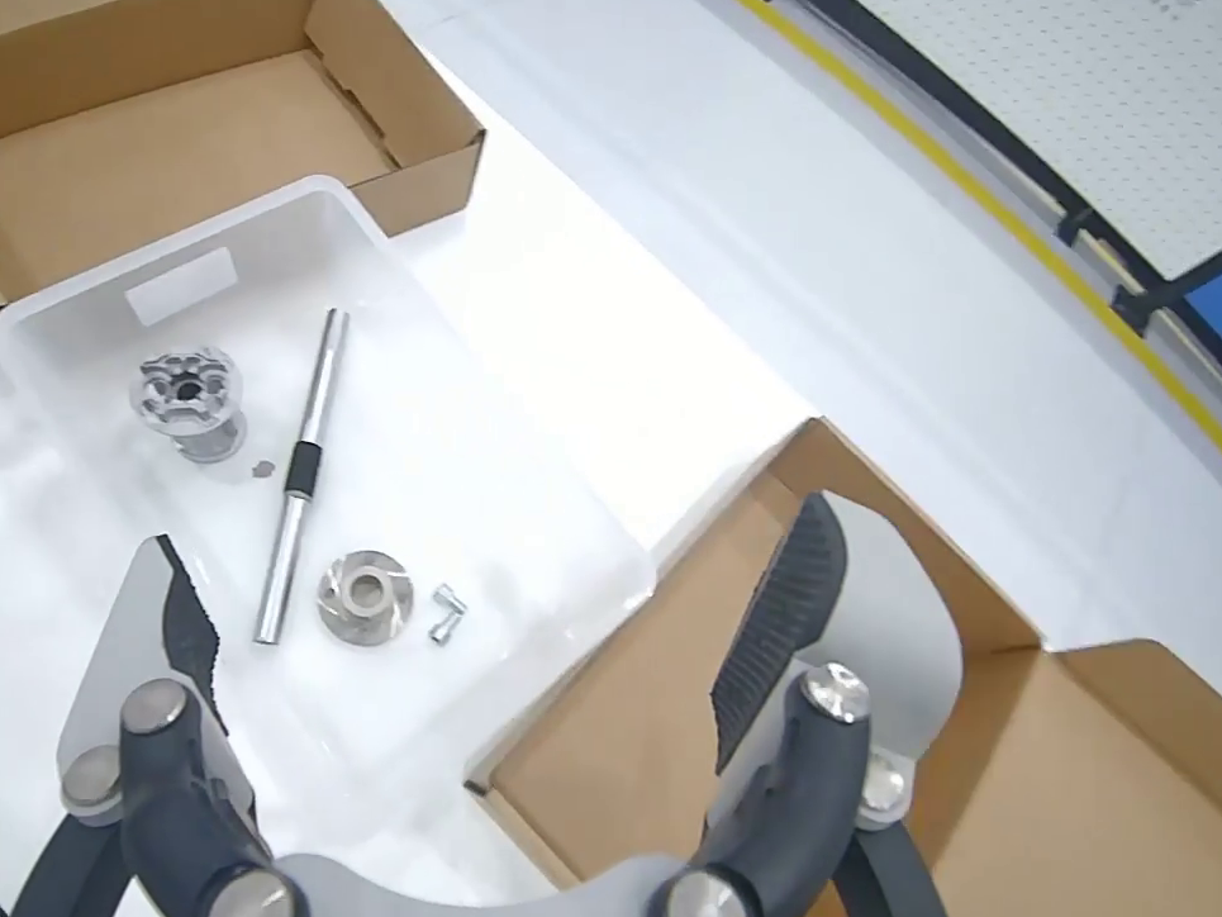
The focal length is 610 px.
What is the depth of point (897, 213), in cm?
127.1
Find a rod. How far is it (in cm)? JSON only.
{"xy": [299, 479], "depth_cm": 35.3}
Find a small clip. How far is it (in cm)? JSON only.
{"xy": [442, 635], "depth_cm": 35.4}
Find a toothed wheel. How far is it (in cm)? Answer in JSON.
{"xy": [185, 394], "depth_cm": 33.1}
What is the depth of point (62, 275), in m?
0.383
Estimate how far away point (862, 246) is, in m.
1.217
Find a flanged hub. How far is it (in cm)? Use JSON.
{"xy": [362, 595], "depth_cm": 34.9}
